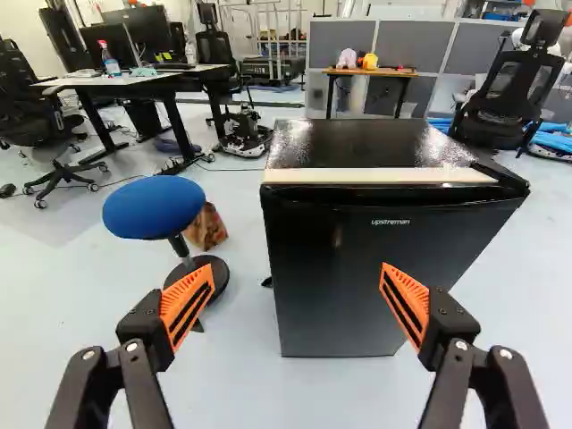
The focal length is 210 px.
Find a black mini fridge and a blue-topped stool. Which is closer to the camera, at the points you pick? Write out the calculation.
Black mini fridge: pixel (375, 144), depth ≈ 50.3 cm
Blue-topped stool: pixel (154, 208), depth ≈ 66.0 cm
Compare the depths: 50.3 < 66.0
Answer: black mini fridge
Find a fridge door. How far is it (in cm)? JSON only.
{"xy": [357, 278], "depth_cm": 50.4}
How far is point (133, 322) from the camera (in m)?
0.110
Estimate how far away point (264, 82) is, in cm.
492.7
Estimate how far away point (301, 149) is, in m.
0.481
